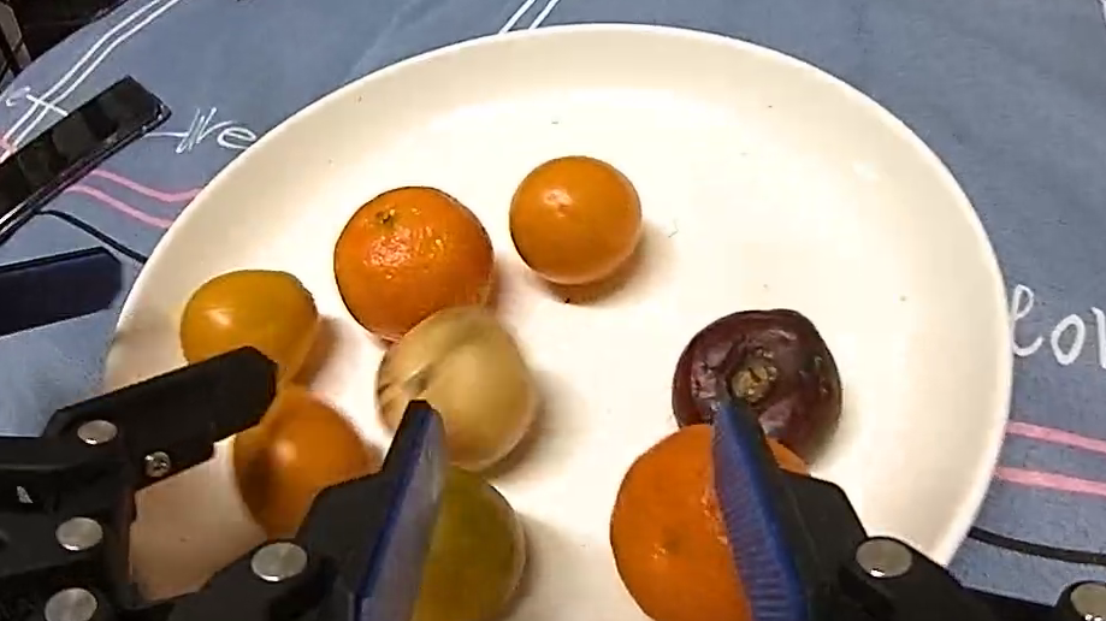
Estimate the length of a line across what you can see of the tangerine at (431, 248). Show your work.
Real size ≈ 4.4 cm
Edges: (338, 287), (483, 227)
Size in the image = √((483 − 338)² + (287 − 227)²) = 157 px
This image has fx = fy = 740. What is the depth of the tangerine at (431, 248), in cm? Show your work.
Distance from the camera = focal length × real size ÷ size in the image = 740 × 4.4 ÷ 157 = 20.7 cm
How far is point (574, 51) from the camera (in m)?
0.280
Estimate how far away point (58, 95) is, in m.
0.386
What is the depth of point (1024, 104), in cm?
26.2
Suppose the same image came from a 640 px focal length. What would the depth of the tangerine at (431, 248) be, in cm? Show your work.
Distance from the camera = focal length × real size ÷ size in the image = 640 × 4.4 ÷ 157 = 17.9 cm
